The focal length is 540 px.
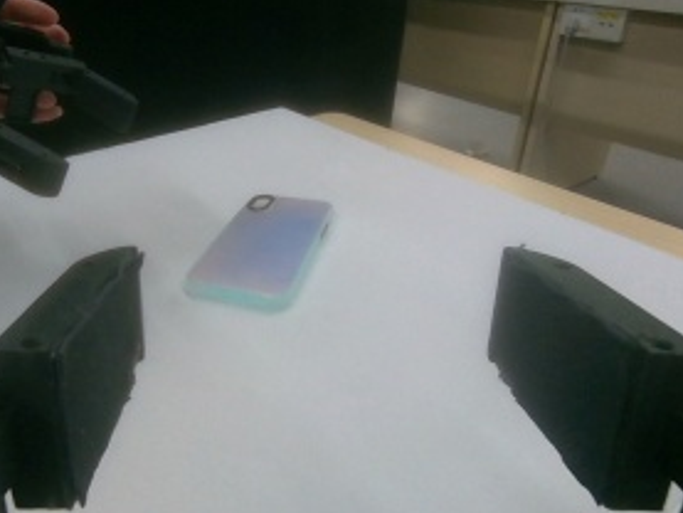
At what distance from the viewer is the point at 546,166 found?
188.7cm

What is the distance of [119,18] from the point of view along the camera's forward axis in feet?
3.37

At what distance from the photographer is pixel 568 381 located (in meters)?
0.09

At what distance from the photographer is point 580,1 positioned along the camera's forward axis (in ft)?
5.02

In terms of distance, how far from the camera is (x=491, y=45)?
1764mm

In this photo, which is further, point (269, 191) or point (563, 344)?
point (269, 191)

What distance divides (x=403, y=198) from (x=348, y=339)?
0.677ft

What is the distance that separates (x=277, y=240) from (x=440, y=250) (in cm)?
12.5

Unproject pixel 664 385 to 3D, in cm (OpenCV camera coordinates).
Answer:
(4.1, 1.6, 7.4)

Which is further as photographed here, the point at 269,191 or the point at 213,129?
the point at 213,129

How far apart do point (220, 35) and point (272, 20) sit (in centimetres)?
18.7

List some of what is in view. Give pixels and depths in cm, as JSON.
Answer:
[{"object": "phone case", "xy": [262, 250], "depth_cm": 40.3}]

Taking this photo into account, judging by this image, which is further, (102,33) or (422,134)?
(422,134)

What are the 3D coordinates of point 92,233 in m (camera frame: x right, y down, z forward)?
(-0.201, -0.019, 0.411)

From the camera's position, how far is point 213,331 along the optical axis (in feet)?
1.05

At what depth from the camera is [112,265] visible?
84mm

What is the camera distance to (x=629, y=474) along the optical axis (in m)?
0.08

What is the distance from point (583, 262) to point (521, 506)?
23.2cm
